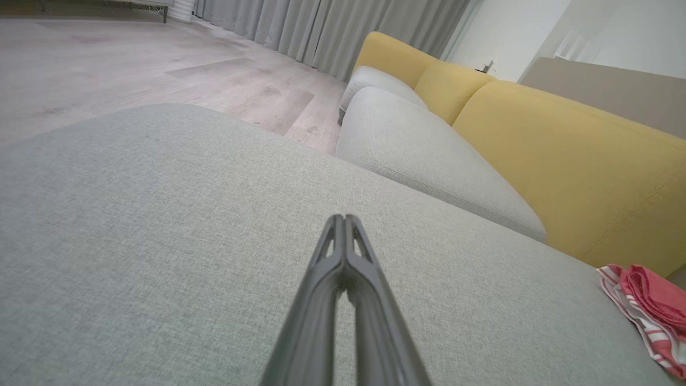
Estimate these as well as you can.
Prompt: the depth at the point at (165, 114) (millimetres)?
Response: Its depth is about 344 mm.

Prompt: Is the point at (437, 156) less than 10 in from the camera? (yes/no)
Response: no

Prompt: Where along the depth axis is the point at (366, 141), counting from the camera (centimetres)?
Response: Roughly 71.7 cm.

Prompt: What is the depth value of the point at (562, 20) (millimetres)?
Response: 1475 mm.

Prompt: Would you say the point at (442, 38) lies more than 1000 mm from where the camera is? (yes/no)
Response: yes

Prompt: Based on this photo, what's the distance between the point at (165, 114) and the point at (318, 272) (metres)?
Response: Looks like 0.373 m.

